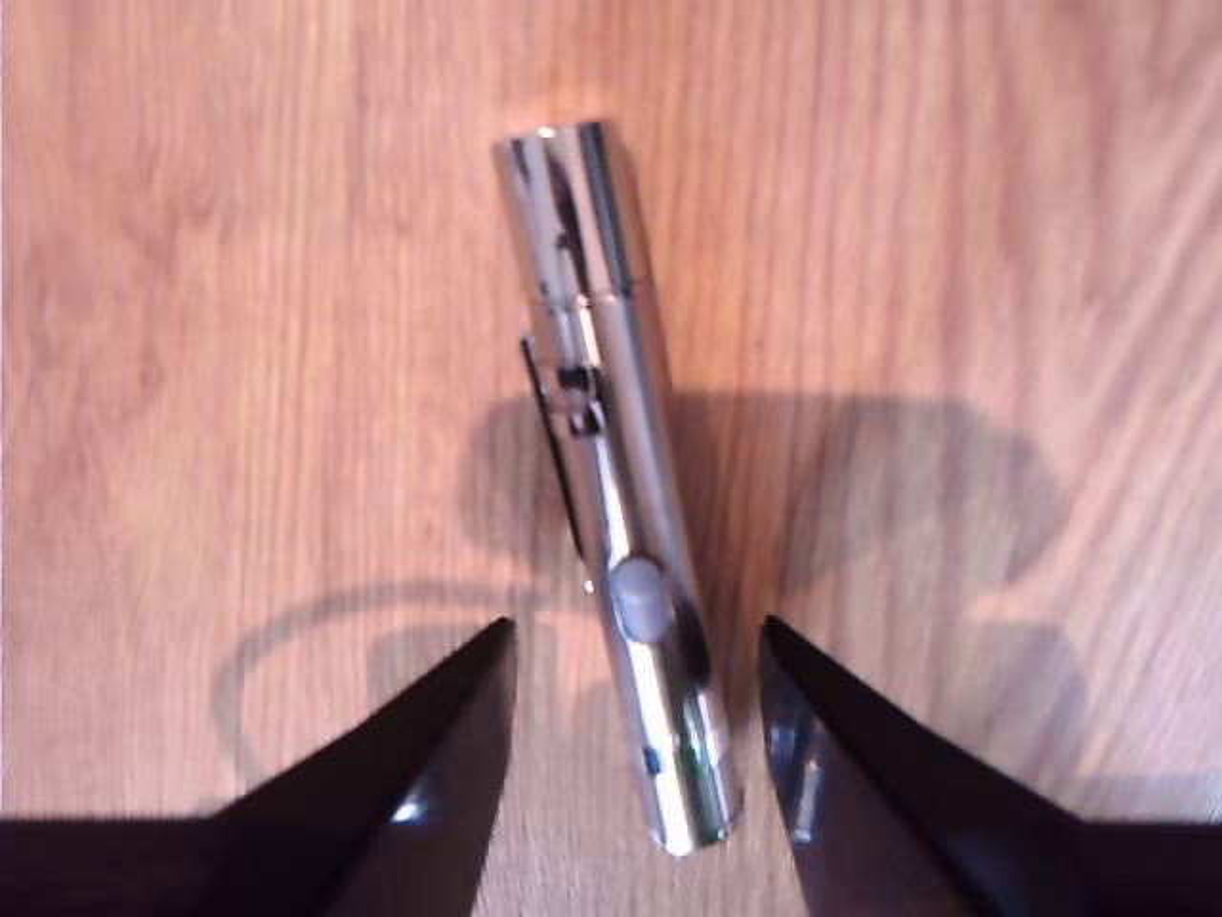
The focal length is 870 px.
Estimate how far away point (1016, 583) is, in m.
0.147
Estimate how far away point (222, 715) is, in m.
0.144
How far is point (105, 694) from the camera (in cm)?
14.2
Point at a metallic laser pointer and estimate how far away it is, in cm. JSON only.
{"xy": [611, 480], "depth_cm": 12.0}
